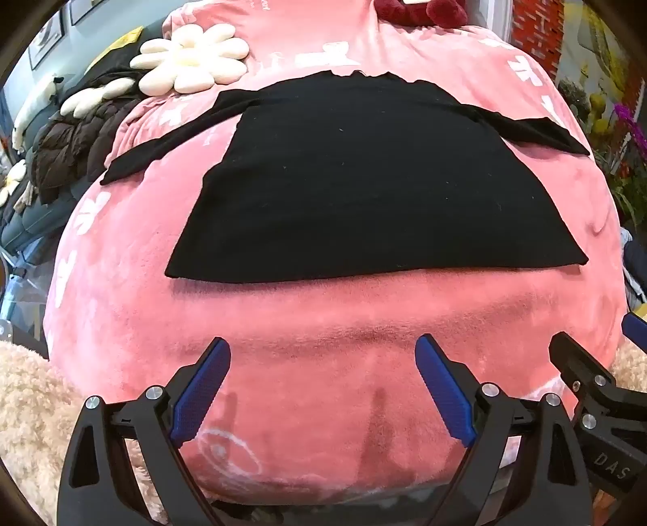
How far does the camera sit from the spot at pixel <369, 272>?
17.9 centimetres.
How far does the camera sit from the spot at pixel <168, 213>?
23.8 centimetres.
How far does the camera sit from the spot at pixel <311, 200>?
20.6 centimetres.
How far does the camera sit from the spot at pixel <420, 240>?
18.5 centimetres.
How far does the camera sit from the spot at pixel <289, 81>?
41.2 centimetres.
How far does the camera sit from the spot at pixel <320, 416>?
14.1 centimetres.
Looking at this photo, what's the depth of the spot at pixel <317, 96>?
32.6 centimetres.
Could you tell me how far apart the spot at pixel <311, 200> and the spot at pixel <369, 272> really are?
7.9 centimetres.
